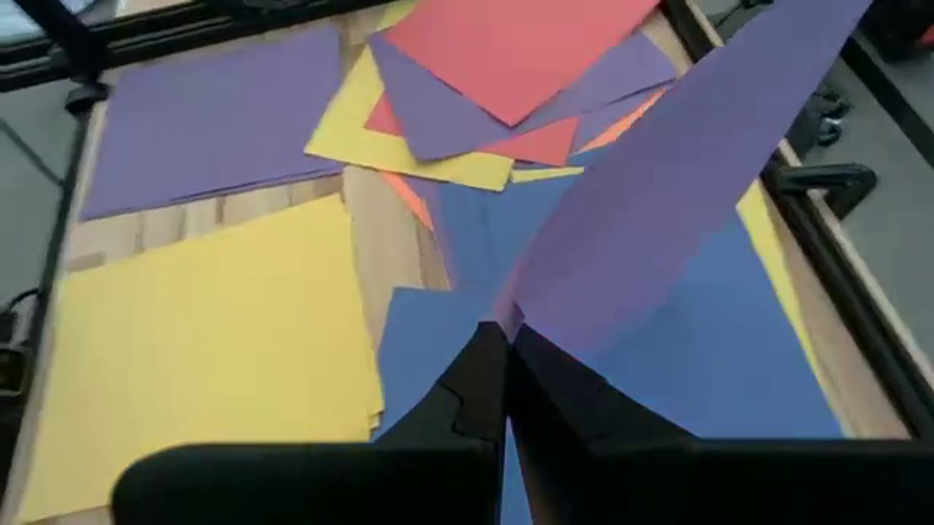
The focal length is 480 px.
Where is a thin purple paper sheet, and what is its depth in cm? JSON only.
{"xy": [196, 107], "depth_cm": 58.1}
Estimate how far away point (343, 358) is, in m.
0.419
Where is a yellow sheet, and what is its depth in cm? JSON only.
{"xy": [215, 344], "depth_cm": 43.7}
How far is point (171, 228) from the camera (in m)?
0.507
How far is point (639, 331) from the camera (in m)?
0.401
